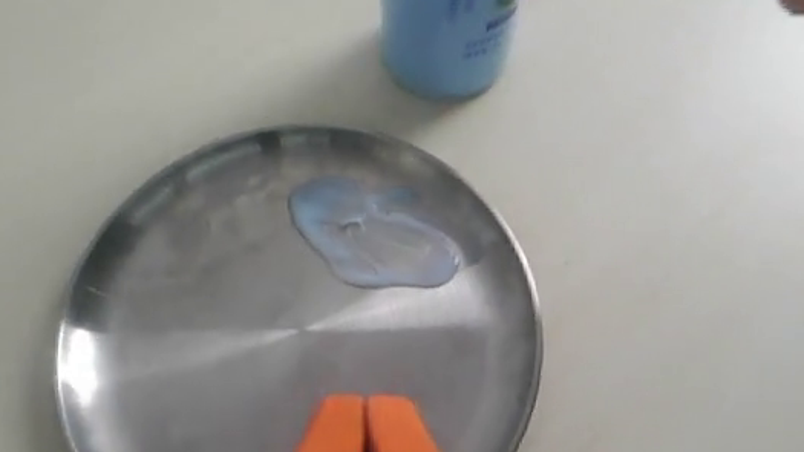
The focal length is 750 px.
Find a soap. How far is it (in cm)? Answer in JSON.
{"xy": [375, 233], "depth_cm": 44.7}
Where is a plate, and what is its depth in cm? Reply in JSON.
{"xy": [184, 351], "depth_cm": 41.8}
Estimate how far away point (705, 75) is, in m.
0.497
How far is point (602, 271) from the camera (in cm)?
43.6
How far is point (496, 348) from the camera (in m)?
0.409
